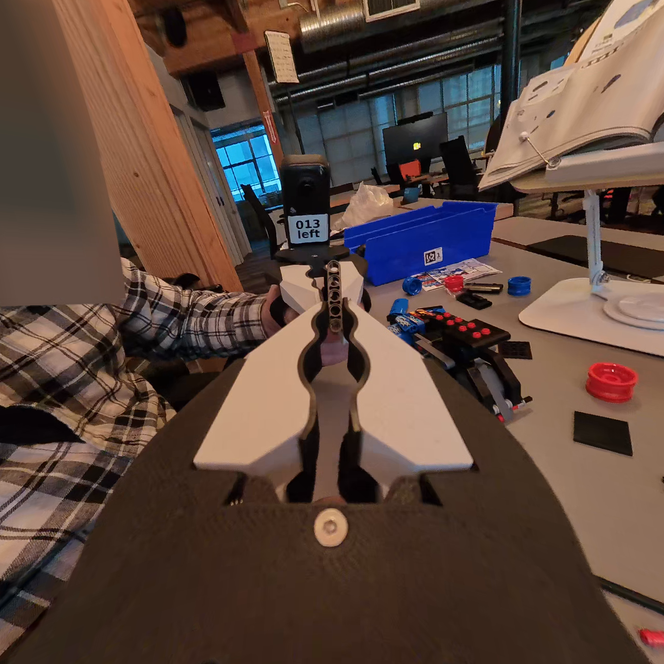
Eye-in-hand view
Query: In three-dimensional space, how far apart are point (662,487) and point (183,196)? Measure in centimeters. Reply in plain English.
Result: approx 88.9 centimetres
Query: How far is point (377,194) from me, looking through this camera? Measure in centimeters. Reply in plain English.
Result: Depth: 105.2 centimetres.
Query: Tell me which of point (525,133) and point (662,487) is more distant from the lens. Reply in plain English.
Result: Point (525,133).
Query: Which is closer to the camera if you compare point (422,23) and point (183,196)? Reply in plain English.
Result: Point (183,196) sits closer.
